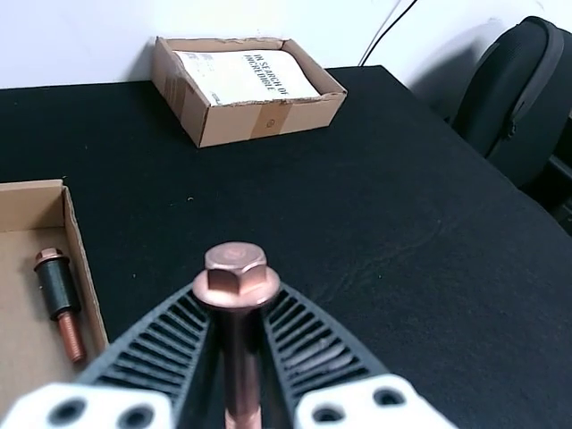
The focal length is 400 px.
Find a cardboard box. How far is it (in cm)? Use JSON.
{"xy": [211, 125], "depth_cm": 39.0}
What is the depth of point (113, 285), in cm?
28.6
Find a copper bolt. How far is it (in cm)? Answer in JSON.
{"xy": [237, 281], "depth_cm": 10.0}
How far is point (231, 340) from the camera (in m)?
0.10
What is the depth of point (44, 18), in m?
0.34
